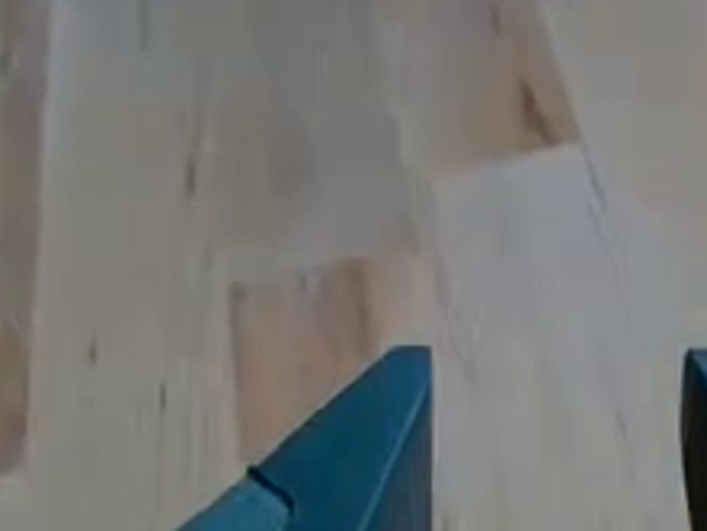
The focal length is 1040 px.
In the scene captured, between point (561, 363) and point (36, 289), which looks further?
point (36, 289)

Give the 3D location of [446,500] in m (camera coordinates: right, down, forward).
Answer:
(0.019, 0.046, 0.203)

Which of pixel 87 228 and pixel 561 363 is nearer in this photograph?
pixel 561 363

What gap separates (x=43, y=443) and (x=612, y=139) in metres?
0.14

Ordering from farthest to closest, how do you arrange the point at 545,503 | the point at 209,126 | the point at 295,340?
the point at 209,126 > the point at 295,340 > the point at 545,503

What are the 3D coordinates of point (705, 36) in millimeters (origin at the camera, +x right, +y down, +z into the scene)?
(90, -59, 255)

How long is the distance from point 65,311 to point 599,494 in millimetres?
125

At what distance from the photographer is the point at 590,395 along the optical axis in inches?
8.24

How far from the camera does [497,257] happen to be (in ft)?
0.76

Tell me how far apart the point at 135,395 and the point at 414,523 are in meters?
0.15

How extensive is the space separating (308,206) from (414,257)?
0.03 m

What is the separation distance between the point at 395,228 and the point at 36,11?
0.13 meters

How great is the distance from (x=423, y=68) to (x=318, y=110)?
0.03 meters

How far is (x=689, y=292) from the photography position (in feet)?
0.71

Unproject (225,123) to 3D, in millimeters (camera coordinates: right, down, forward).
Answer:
(-31, -36, 265)

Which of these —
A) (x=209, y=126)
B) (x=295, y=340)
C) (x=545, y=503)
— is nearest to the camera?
(x=545, y=503)

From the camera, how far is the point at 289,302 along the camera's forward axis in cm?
23.3

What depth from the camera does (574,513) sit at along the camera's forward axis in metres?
0.20

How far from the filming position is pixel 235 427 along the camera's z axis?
8.64 inches

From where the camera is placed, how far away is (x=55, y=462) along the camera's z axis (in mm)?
223

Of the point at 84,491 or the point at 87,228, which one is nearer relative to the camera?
the point at 84,491

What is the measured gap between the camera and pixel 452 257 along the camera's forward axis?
232 millimetres

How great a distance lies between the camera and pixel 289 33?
0.915ft
